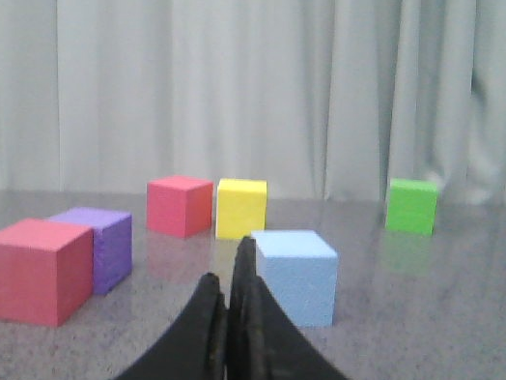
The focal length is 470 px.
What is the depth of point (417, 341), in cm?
36.5
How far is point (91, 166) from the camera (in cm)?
77.5
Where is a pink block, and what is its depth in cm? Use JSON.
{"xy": [37, 260], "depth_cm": 34.9}
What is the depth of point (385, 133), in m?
0.808
